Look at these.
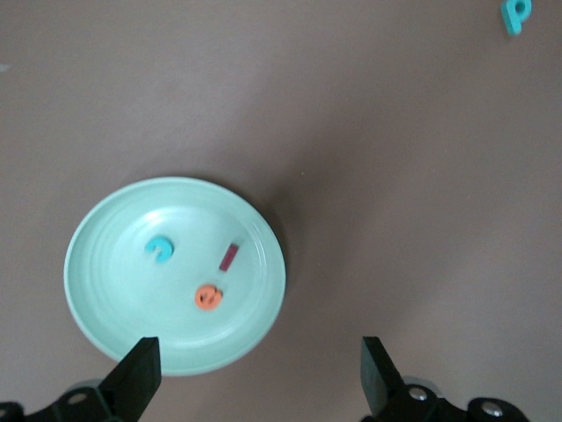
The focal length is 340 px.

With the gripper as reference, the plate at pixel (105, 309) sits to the left.
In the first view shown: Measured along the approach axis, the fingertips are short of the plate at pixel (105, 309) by one hundred fifty-five millimetres.
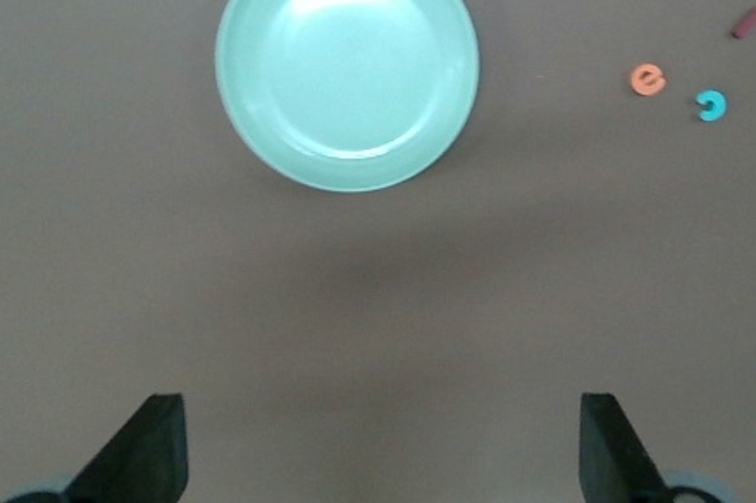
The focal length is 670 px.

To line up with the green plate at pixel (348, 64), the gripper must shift left.
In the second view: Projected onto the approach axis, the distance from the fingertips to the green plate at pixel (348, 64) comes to three hundred seventy-three millimetres.
